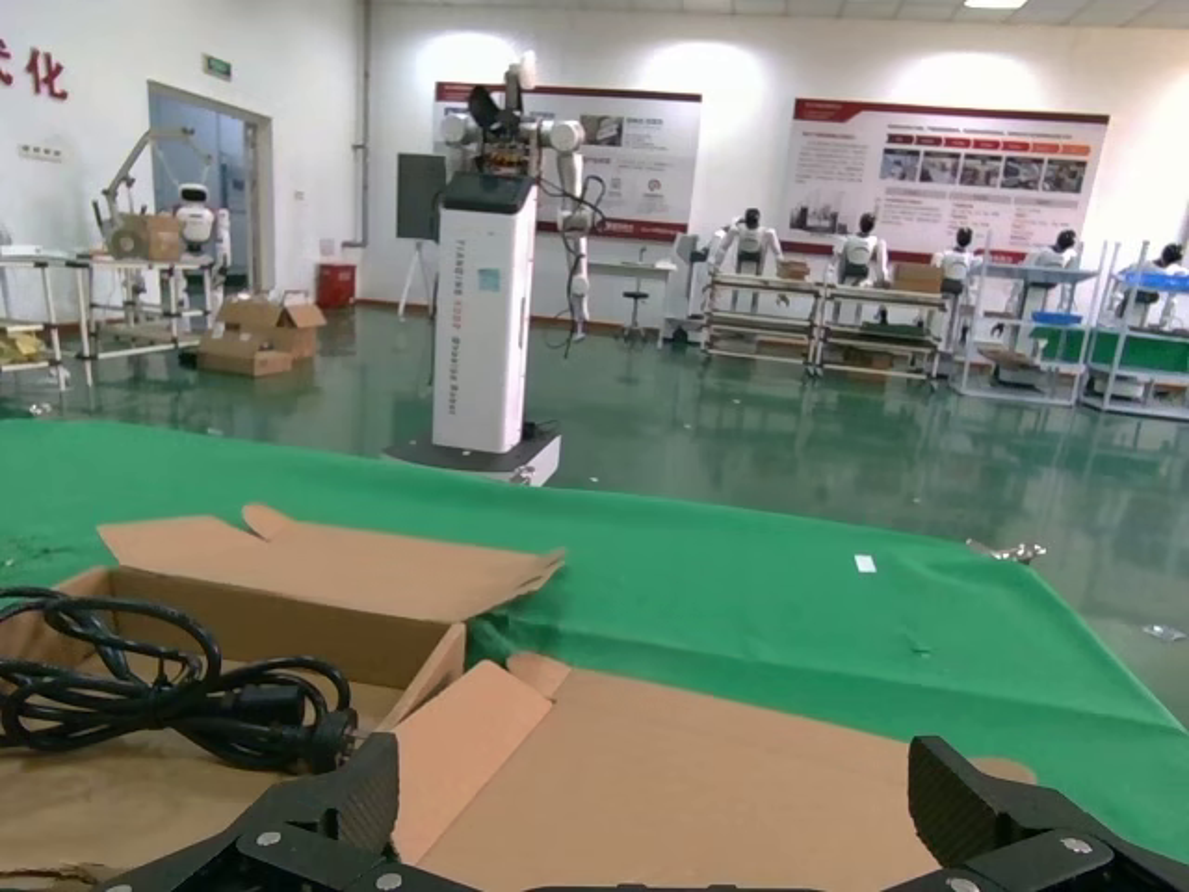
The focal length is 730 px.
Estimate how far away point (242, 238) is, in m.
6.015
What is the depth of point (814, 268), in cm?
616.8
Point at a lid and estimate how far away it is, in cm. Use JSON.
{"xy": [365, 571], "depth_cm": 56.2}
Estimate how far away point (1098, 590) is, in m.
2.546
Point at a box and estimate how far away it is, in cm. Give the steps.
Location: (914, 277)
Opposite edges: (893, 275), (941, 281)
Size in the image = sqrt((941 - 893)**2 + (281 - 275)**2) = 48 px
Real size ~ 36.1 cm
Distance = focal length * real size / size in the image = 730 * 36.1 / 48 = 549.0 cm
